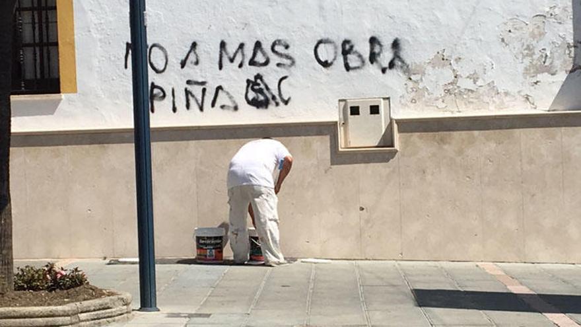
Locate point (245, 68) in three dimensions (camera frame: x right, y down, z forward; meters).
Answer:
(-0.62, -1.31, 13.13)

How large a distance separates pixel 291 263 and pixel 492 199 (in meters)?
2.85

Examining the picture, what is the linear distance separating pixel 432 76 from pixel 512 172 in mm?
1666

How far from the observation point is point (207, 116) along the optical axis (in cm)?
1319

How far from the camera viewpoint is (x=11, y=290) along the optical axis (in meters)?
8.57

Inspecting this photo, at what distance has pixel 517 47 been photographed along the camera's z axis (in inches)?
508

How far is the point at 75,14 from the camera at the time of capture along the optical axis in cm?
1330

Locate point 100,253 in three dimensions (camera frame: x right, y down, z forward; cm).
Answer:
(-262, 124, 1314)

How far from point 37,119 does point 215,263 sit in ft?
10.9

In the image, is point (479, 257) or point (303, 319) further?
point (479, 257)

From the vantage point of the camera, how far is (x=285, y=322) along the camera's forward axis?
8.68 meters

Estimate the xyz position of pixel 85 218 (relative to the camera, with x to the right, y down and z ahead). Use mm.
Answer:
(-2833, 766, 13156)

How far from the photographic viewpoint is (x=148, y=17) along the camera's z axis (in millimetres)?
13289

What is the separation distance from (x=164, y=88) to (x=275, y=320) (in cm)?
536

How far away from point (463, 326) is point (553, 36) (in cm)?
580

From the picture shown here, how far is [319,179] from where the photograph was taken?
12906 mm

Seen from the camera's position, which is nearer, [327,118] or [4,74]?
[4,74]

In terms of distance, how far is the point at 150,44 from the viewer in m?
13.3

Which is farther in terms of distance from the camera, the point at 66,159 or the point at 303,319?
the point at 66,159

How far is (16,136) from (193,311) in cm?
518

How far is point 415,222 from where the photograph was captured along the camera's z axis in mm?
12828
